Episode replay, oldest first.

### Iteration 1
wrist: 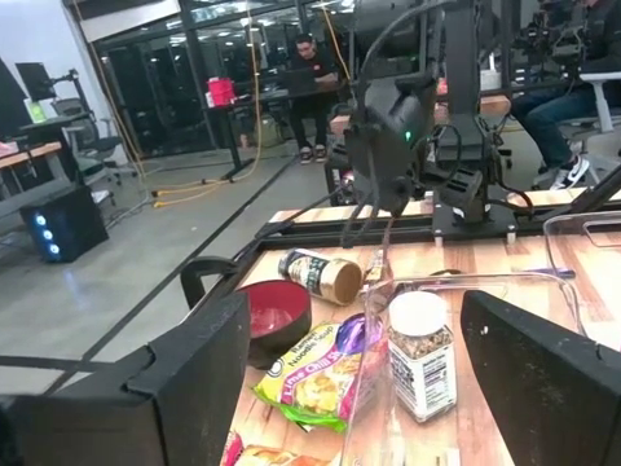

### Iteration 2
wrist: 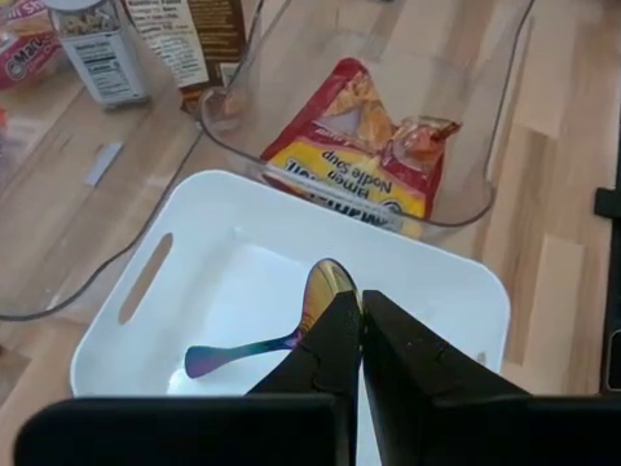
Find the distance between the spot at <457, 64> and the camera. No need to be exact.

40 centimeters.

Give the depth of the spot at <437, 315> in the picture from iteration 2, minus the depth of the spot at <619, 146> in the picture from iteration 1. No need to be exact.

-226 centimeters.

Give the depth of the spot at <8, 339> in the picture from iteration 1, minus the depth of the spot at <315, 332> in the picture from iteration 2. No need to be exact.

236 centimeters.

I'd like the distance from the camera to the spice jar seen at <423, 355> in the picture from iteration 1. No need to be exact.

33 centimeters.

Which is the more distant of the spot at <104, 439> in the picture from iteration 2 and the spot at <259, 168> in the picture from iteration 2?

The spot at <259, 168> in the picture from iteration 2.

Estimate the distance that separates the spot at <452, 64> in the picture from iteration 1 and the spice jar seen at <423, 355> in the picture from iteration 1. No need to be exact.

42 centimeters.

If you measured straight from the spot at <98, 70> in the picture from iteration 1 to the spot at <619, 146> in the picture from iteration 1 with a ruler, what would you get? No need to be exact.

532 centimeters.

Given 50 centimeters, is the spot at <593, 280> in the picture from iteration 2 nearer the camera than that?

Yes.

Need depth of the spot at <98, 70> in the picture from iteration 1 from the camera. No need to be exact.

507 centimeters.

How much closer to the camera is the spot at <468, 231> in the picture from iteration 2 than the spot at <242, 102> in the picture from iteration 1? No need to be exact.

430 centimeters.

